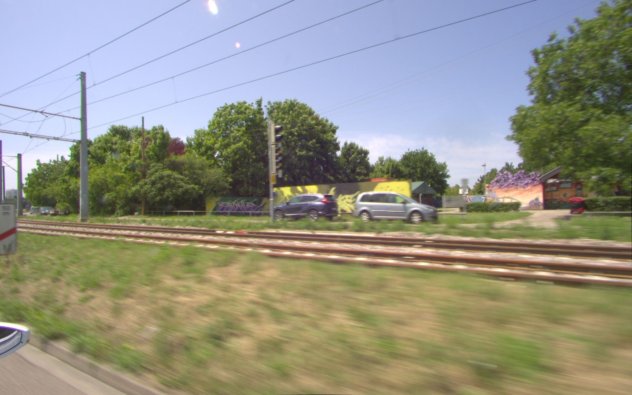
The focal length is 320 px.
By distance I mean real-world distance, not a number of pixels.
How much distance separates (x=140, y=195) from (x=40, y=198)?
151 ft

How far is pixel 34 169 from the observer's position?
207 ft

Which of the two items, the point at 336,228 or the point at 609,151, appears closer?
the point at 336,228

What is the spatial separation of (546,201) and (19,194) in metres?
62.3

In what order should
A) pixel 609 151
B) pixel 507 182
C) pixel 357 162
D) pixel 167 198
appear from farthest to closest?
1. pixel 357 162
2. pixel 507 182
3. pixel 167 198
4. pixel 609 151

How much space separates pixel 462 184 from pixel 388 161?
173 ft

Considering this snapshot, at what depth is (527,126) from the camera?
2254cm

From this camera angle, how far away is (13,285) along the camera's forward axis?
507 centimetres

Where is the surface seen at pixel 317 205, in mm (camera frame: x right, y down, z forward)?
(57, 139, 19150)

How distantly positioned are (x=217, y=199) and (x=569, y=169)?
103ft

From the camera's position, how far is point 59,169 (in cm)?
6626

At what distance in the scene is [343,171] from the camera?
51.3 meters

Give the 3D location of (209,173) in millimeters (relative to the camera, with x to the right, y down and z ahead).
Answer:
(-11288, -3050, 34014)

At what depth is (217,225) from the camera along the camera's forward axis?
15310 mm

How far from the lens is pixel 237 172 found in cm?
3769

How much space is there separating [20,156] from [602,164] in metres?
54.9

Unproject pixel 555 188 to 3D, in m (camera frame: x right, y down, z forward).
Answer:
(28.10, -1.66, 37.97)

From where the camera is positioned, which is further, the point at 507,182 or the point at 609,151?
the point at 507,182

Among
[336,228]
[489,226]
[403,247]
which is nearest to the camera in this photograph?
[403,247]

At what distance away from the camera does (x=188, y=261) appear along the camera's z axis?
4906 mm

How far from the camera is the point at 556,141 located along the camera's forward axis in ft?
63.3

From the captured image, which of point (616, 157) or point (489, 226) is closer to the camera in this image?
point (489, 226)

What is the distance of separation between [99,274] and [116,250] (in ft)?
4.19
